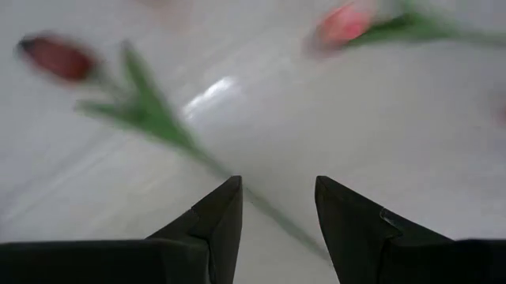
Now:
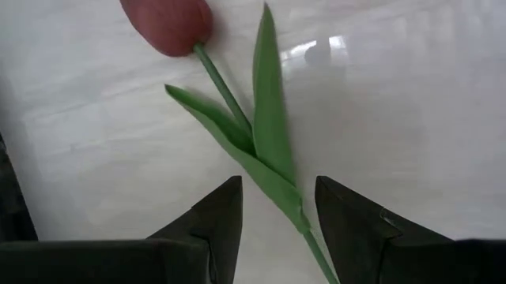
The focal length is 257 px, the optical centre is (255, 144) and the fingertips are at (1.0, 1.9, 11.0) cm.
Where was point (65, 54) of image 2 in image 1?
out of view
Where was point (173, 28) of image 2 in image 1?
[66, 65]
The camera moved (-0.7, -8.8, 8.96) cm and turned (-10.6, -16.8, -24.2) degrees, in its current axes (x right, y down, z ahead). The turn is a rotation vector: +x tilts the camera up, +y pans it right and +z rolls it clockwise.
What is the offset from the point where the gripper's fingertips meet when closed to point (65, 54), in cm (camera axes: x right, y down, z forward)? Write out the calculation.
In image 1: out of view, so can't triangulate
Depth ≈ 16.0 cm
Right of the camera ≈ -12.0 cm
Down from the camera ≈ -5.7 cm
From the fingertips = (right, down, depth) - fingertips = (-12.0, -5.7, 16.0) - (1.0, 1.9, 11.0) = (-13.0, -7.6, 5.0) cm
Between the fingers? no
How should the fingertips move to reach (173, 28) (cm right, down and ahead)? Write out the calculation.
In image 1: (66, 65)
Lens distortion: small
With the camera's turn undone = (66, 65) rotated by (10.6, 16.8, 24.2) degrees = (204, -29)
Disparity in y = -29 - 28 = -57 px
Pixels from centre = -29 - 144 = -173 px
Depth = (focal length × move down - pixels from centre × move ahead) / disparity = (257 × (-8.8) - (-173) × 8.96) / (-57) = (-2261.6 - (-1550.08)) / (-57) = -711.52 / (-57) = 12.5 cm
Right of the camera = (x - centre x) × depth / focal length = (173 - 255) × 12.5 / 257 = -4.0 cm
Down from the camera = (y - centre y) × depth / focal length = (28 - 144) × 12.5 / 257 = -5.6 cm
From the fingertips = (right, down, depth) - fingertips = (-4.0, -5.6, 12.5) - (1.0, 1.9, 11.0) = (-5.0, -7.5, 1.5) cm
Between the fingers? no
